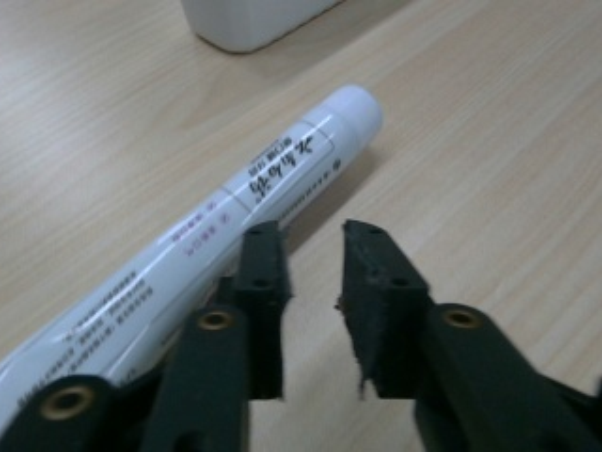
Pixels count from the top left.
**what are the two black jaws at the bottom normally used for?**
They're for gripping and picking up objects.

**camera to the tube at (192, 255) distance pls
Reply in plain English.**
Along the camera's viewing axis, the tube at (192, 255) is 0.142 m out.

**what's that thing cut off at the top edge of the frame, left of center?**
Bottom of a white container

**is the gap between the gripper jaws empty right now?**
Yes, nothing between them

